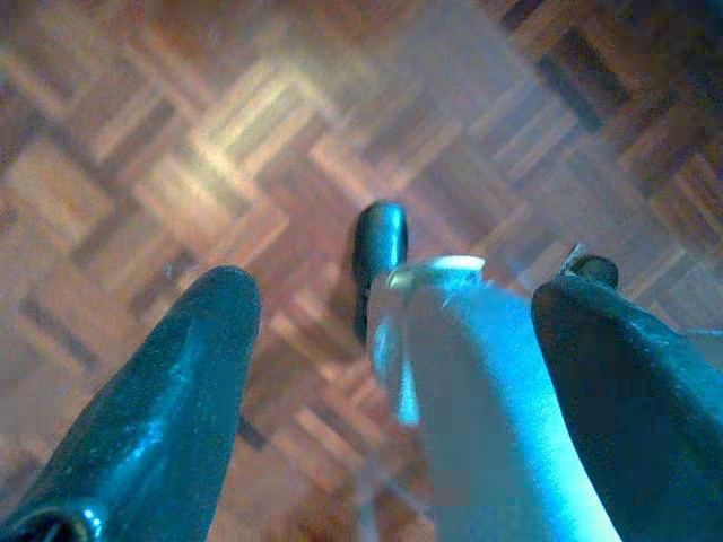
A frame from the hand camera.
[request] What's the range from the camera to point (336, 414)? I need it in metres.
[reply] 0.668
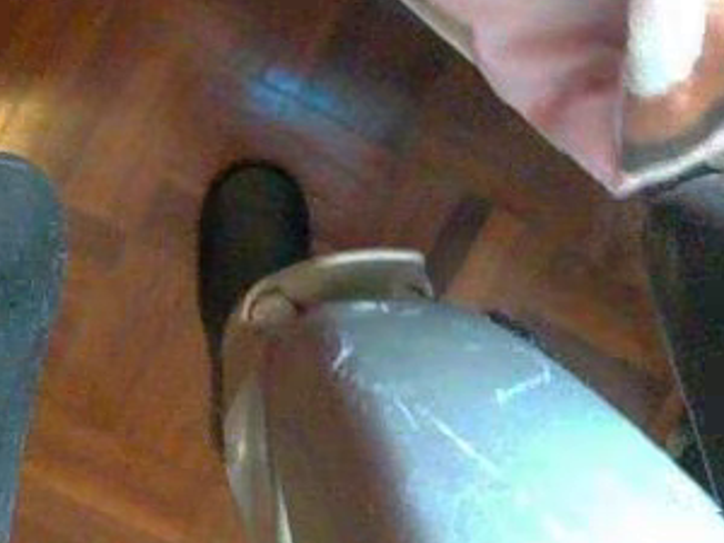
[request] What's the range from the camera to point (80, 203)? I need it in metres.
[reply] 0.609
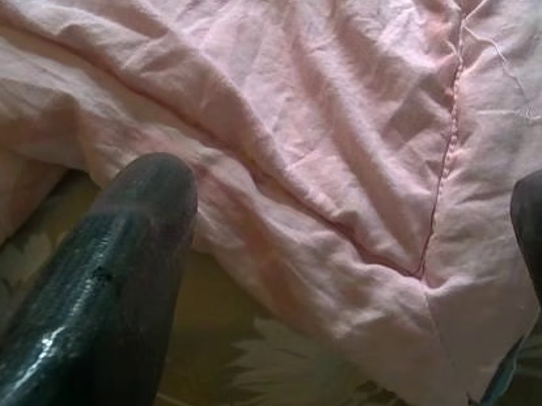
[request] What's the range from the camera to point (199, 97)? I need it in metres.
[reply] 0.201
